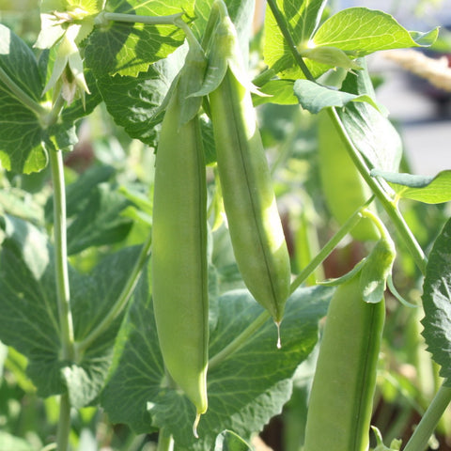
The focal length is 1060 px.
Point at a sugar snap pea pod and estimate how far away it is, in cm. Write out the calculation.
Pixel: (182, 239)
Edges: (191, 50), (196, 422)
Size in pixels = sqrt((196 - 191)^2 + (422 - 50)^2) = 372 px
Real size: about 7.7 cm
Depth = focal length * real size / size in pixels = 1060 * 7.7 / 372 = 21.9 cm
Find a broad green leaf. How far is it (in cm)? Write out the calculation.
Pixel: (367, 33)
Edges: (318, 30), (436, 36)
Size in pixels = sqrt((436 - 318)^2 + (36 - 30)^2) = 118 px
Real size: about 2.6 cm
Depth = focal length * real size / size in pixels = 1060 * 2.6 / 118 = 23.4 cm
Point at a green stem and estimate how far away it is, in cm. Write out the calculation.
Pixel: (61, 255)
Edges: (55, 151), (69, 360)
Size in pixels = sqrt((69 - 55)^2 + (360 - 151)^2) = 209 px
Real size: about 5.5 cm
Depth = focal length * real size / size in pixels = 1060 * 5.5 / 209 = 27.9 cm
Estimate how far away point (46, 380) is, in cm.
29.4
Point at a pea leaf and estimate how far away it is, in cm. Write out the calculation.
Pixel: (226, 380)
Edges: (102, 404), (315, 336)
Size in pixels = sqrt((315 - 102)^2 + (404 - 336)^2) = 224 px
Real size: about 6.0 cm
Depth = focal length * real size / size in pixels = 1060 * 6.0 / 224 = 28.4 cm
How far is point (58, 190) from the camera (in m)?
0.272
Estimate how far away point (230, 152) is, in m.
0.214
